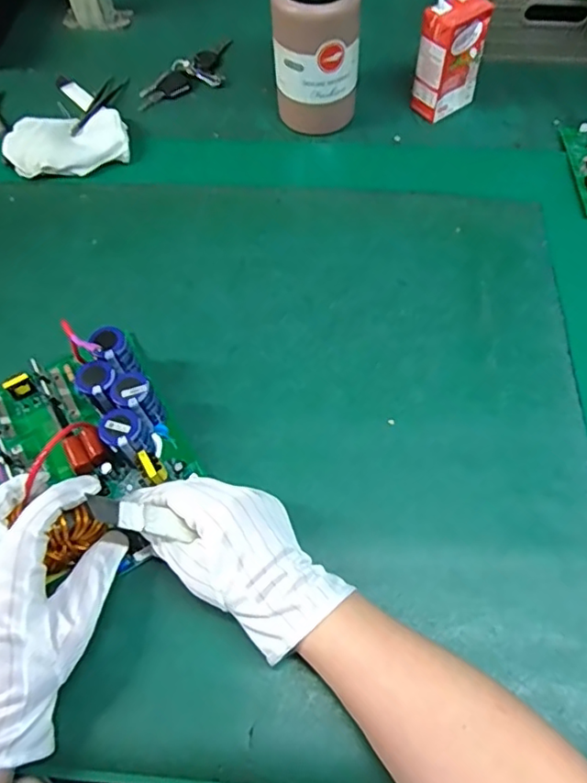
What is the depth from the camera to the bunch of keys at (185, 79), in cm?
67.7
